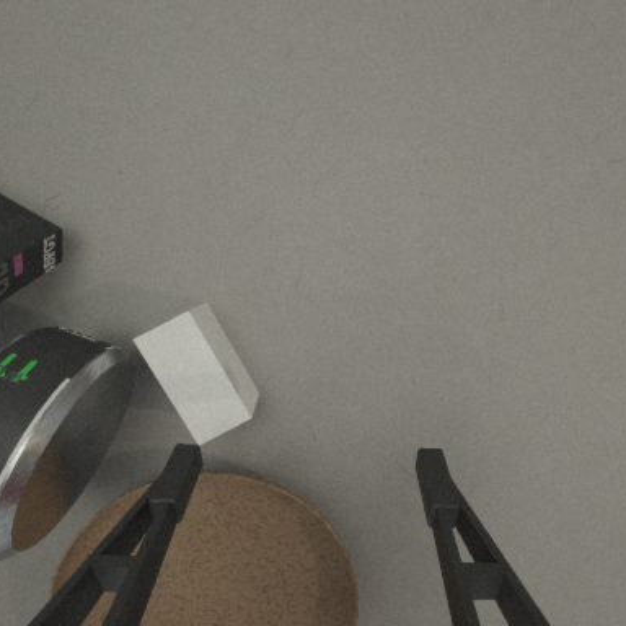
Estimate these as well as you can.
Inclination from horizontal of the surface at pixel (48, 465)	90°
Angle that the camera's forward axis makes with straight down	8°
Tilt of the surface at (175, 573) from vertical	90°
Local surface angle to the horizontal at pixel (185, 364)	0°
